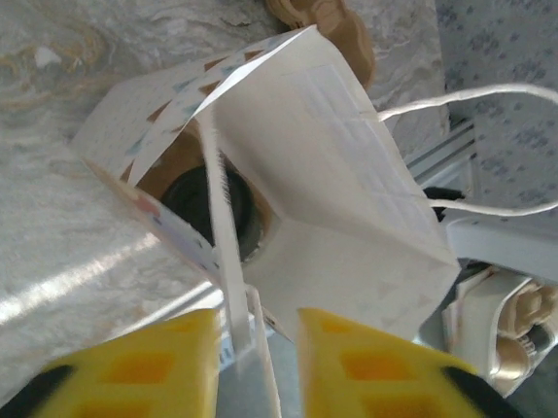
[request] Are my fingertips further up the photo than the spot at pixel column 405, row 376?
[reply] yes
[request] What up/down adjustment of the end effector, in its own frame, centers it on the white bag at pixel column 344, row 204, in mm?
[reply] down by 79mm
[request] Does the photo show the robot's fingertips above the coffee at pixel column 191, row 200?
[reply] no
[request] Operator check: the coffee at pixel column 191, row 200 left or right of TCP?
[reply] left
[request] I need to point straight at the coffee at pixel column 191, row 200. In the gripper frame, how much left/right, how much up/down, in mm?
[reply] left by 58mm, then down by 87mm
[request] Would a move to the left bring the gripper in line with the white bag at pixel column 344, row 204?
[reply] no
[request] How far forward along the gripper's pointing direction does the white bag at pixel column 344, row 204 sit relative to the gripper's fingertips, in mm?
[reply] 210mm
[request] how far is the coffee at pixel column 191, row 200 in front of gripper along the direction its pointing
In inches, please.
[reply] 9.1in
